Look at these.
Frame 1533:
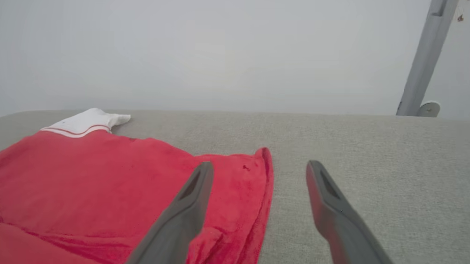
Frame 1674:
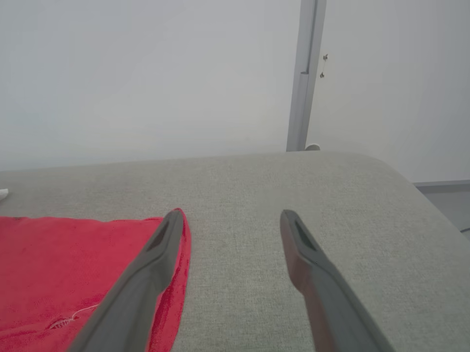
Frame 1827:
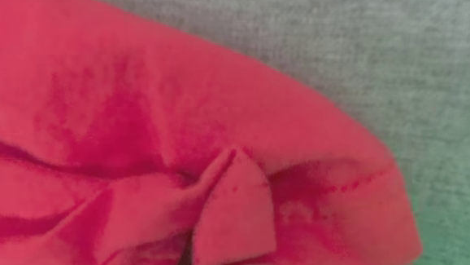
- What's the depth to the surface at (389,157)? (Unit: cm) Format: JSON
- {"value_cm": 7.8}
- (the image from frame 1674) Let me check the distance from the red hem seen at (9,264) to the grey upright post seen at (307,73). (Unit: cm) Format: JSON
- {"value_cm": 61.4}
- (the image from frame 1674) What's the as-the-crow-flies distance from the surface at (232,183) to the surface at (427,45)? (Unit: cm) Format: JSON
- {"value_cm": 59.3}
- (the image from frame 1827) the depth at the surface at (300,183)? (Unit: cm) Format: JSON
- {"value_cm": 8.4}
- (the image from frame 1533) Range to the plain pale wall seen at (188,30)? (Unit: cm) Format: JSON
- {"value_cm": 47.7}
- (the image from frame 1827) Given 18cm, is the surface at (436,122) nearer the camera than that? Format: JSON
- {"value": true}
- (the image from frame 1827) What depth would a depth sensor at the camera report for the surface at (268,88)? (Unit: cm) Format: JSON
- {"value_cm": 7.9}
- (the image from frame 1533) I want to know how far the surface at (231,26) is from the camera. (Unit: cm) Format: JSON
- {"value_cm": 45.3}
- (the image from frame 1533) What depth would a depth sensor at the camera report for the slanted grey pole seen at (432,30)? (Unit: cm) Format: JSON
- {"value_cm": 38.8}
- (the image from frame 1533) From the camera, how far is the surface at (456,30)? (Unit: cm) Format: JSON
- {"value_cm": 38.4}
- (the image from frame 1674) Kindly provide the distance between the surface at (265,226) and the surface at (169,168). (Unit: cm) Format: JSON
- {"value_cm": 19.9}
